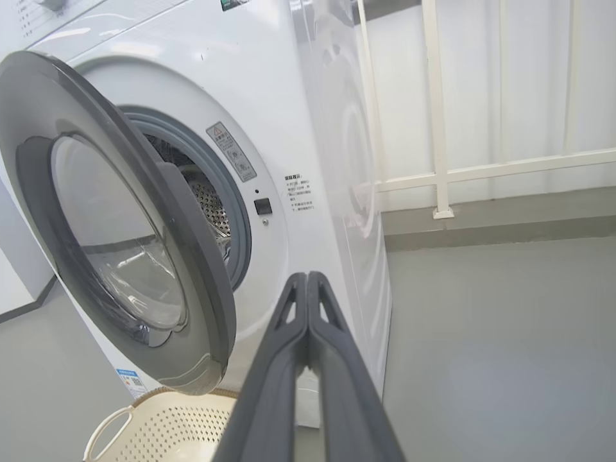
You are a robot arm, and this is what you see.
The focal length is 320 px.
> How do the spot at pixel (x=181, y=375) and the spot at pixel (x=507, y=120) compare, which is closer to the camera?
The spot at pixel (x=181, y=375).
> At what distance from the camera does the white railing @ (x=438, y=128) appear? Use inches. No need to be exact.
39 inches.
> How far does the spot at pixel (x=470, y=382) lie from the point of view of this shot? Use inches. No need to be exact.
23 inches.
> I'd like the distance from the camera to the spot at pixel (x=80, y=201). Use inches. No need to be exact.
18 inches.
